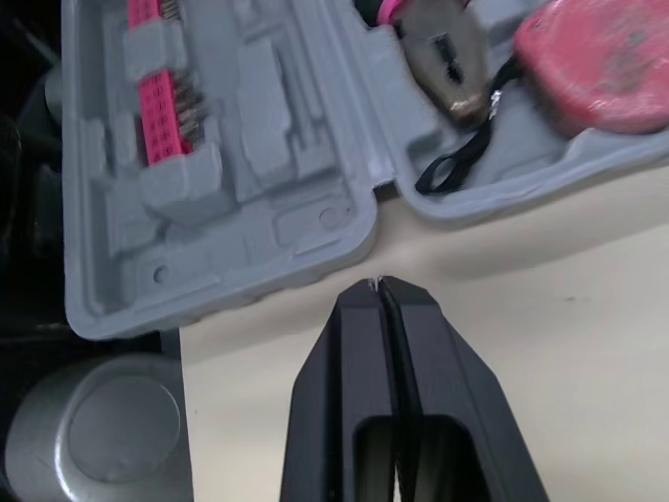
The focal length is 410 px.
which is nearer, the surface at (416, 145) or the surface at (65, 251)
Answer:
The surface at (416, 145)
From this vantage point, how far off is the surface at (152, 324)?
Answer:
153 millimeters
How far away does the surface at (537, 206) sit from the point where this was shot?
Answer:
132 millimeters
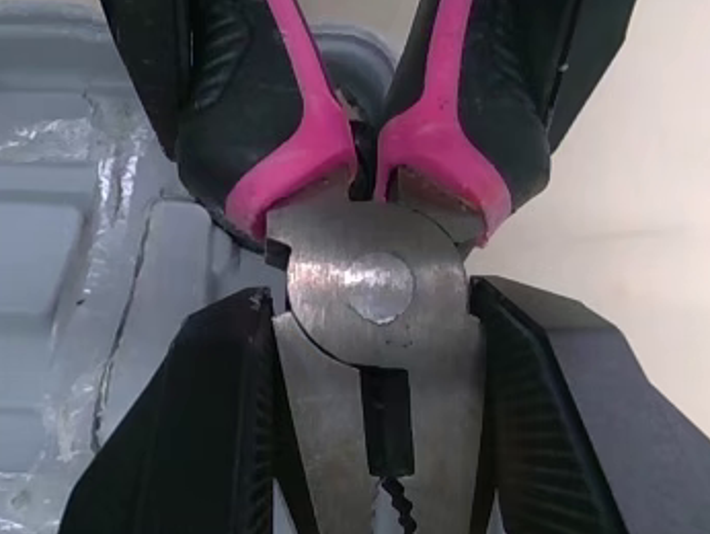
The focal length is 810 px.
From this vantage point, how far off is the surface at (479, 97)?
Answer:
102 millimeters
How far away does the surface at (585, 15) sit from the point where this was shot?
Answer:
99 millimeters
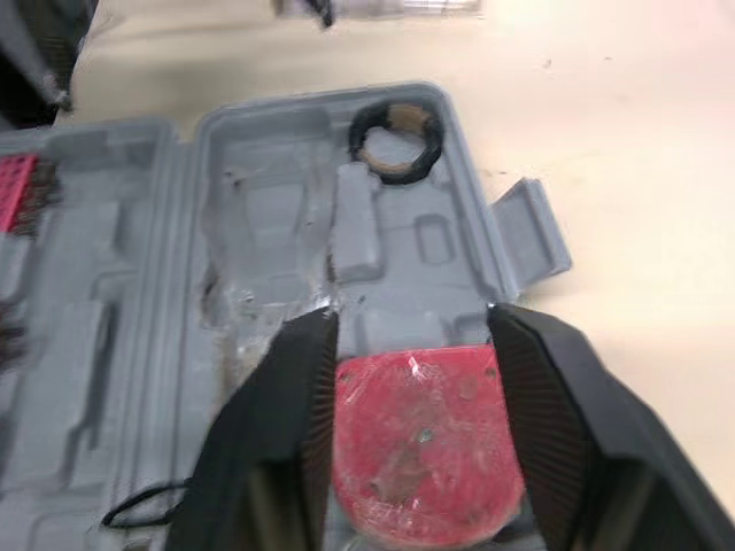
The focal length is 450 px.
From this vantage point, how far off is the surface at (255, 111)?
Answer:
222 millimeters
How far away does the surface at (57, 315) sit from the point where this was shot?
Answer:
185 millimeters
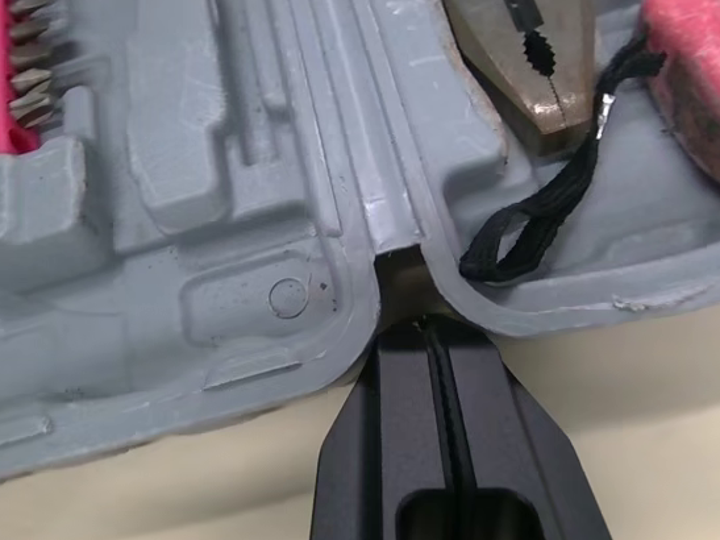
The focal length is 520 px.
From this vantage point, how far off is the surface at (177, 87)?
Answer:
108 millimeters
How far away does the surface at (59, 383) sit from the point where this was shot?
Answer:
106 millimeters
